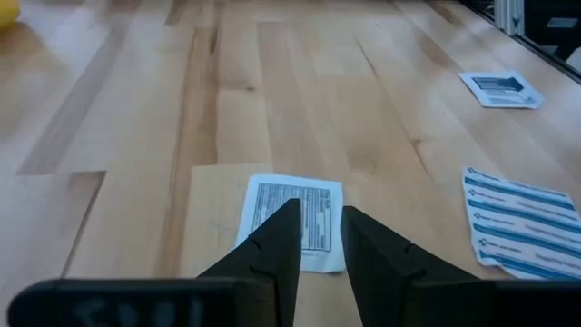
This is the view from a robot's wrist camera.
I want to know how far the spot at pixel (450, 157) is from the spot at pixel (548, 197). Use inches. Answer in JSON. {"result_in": 2.1}
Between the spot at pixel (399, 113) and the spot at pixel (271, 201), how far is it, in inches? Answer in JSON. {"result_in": 4.6}
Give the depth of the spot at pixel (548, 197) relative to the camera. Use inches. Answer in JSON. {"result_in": 6.4}
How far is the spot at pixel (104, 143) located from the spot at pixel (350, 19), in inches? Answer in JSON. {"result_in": 10.6}
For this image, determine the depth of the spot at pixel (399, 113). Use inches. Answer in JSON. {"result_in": 8.1}
